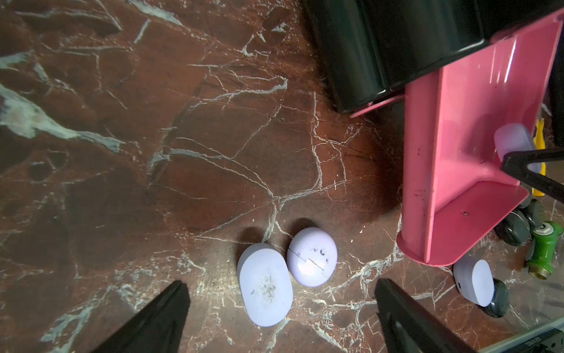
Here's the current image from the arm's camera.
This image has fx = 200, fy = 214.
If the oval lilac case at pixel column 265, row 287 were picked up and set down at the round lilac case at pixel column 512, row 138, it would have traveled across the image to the right.
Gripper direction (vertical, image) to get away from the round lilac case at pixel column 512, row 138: down.
